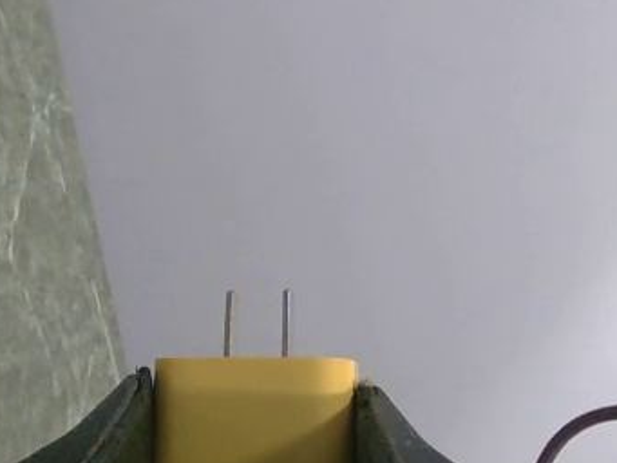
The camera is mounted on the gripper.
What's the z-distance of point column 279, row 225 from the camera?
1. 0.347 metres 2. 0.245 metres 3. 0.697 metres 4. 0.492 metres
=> 3
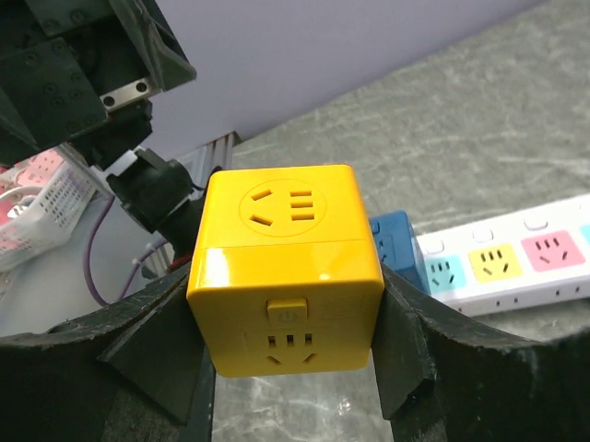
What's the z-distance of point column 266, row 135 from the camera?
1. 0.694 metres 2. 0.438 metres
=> 1
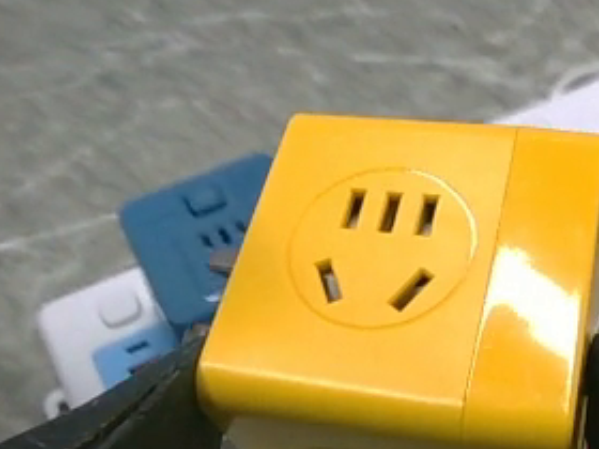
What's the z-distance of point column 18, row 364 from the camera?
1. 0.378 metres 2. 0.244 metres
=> 1
